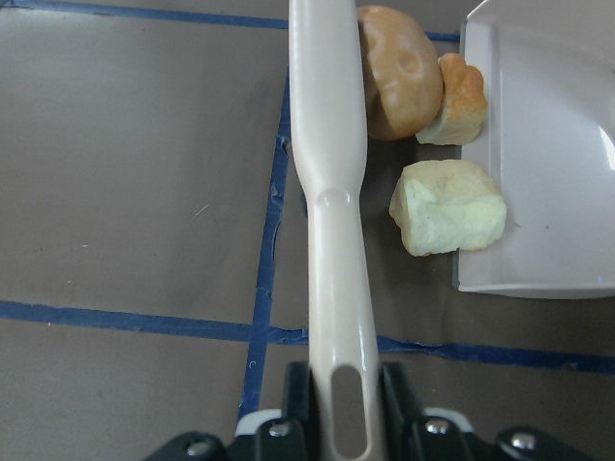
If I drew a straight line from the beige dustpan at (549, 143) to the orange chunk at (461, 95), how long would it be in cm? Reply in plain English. Straight line: 8.5 centimetres.
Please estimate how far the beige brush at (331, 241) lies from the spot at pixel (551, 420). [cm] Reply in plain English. I get 17.2 centimetres.
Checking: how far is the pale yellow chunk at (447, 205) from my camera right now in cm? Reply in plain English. Around 24.4 centimetres.
